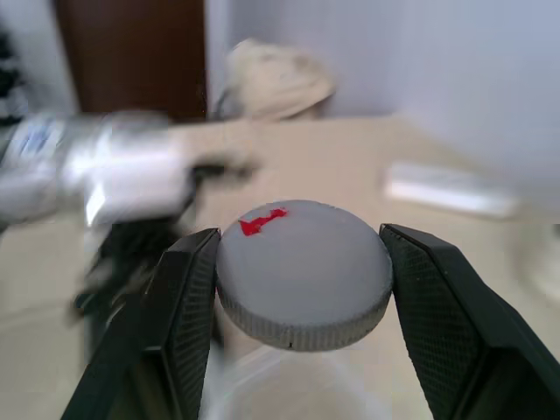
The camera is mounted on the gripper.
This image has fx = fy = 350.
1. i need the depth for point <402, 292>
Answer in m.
The depth is 0.09 meters.
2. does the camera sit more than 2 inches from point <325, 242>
Yep.
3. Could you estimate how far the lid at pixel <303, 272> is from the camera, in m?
The lid at pixel <303, 272> sits about 0.09 meters away.
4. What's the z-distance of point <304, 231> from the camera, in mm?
Its depth is about 103 millimeters.
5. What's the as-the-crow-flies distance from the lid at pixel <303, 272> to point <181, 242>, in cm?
3 centimeters or so.
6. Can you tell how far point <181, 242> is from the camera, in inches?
Looks like 4 inches.
